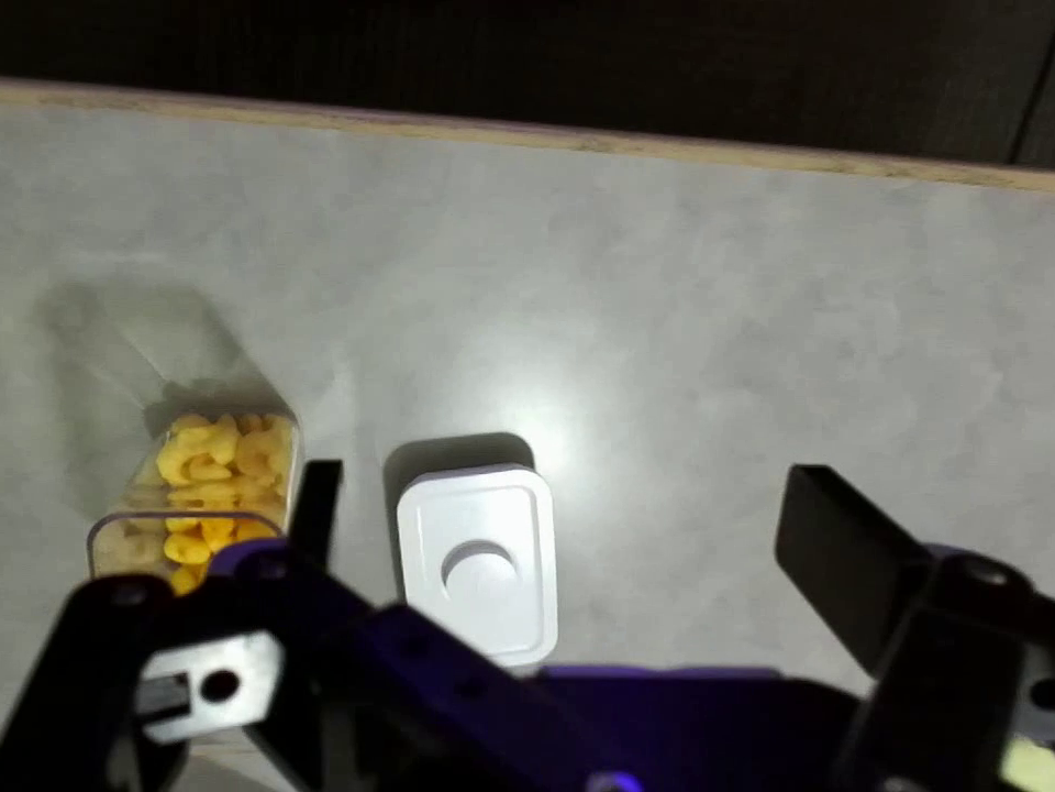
**Judging by the image, how wide do you think the button is?**
Approximately 51mm.

**What depth does the camera see the button at?**
Approximately 562mm.

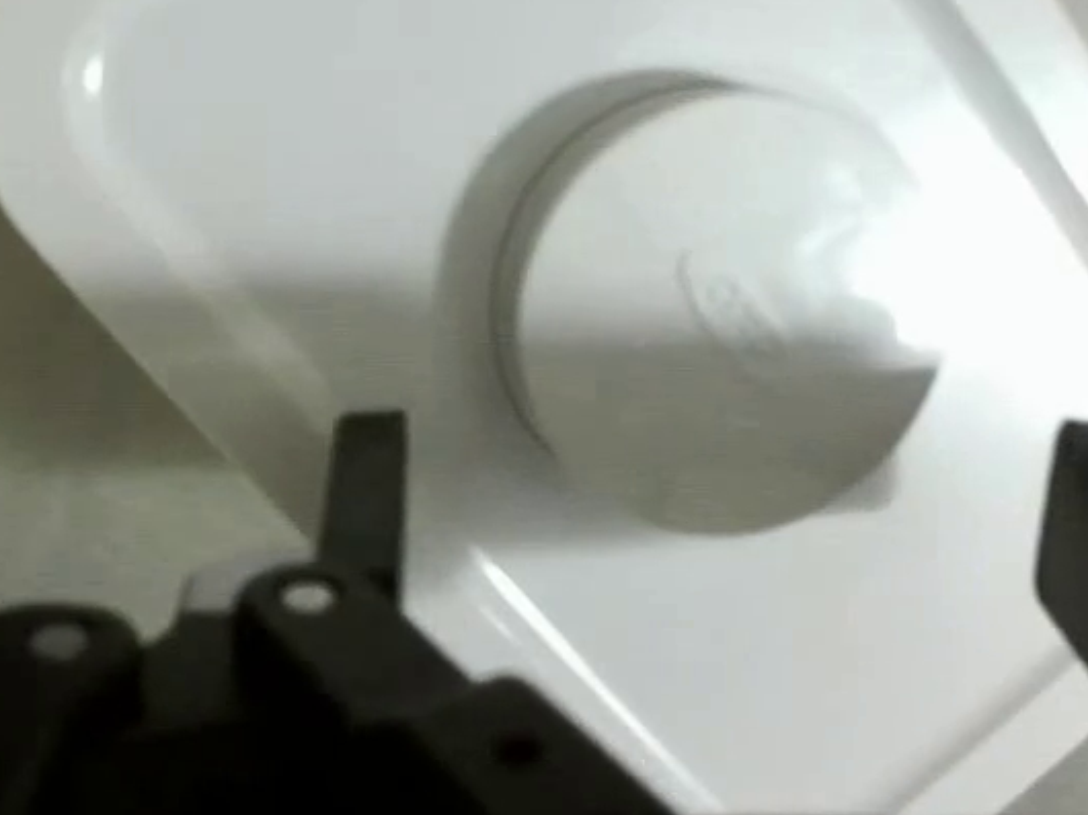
**What depth does the camera see the button at?**
Approximately 163mm.

